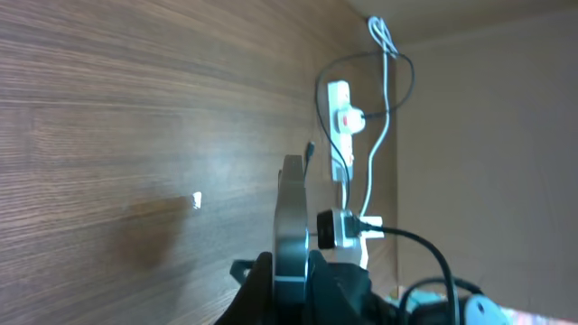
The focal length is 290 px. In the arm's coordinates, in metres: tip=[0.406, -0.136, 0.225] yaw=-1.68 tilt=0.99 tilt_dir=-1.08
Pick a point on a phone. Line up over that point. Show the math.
Phone: pixel (291, 212)
Where the gripper would land: (64, 207)
Gap right in the picture ≈ -0.014 m, ignoring height (the point only appears right of the landing spot because of the viewpoint)
Gap up in the picture ≈ 0.020 m
Picture right, in the arm's axes = (cos(yaw), sin(yaw)) = (cos(-1.68), sin(-1.68)) = (-0.109, -0.994)
Picture up, in the arm's axes = (-sin(yaw), cos(yaw)) = (0.994, -0.109)
Move = gap right * picture right + gap up * picture up = -0.014 * (-0.109, -0.994) + 0.020 * (0.994, -0.109) = (0.021, 0.012) m
New position = tip + move = (0.406, -0.136) + (0.021, 0.012) = (0.427, -0.124) m
Length of the move = sqrt(0.021^2 + 0.012^2) = 0.024 m
Already lined up (within 0.02 m)? 0.024 >= 0.02, so no
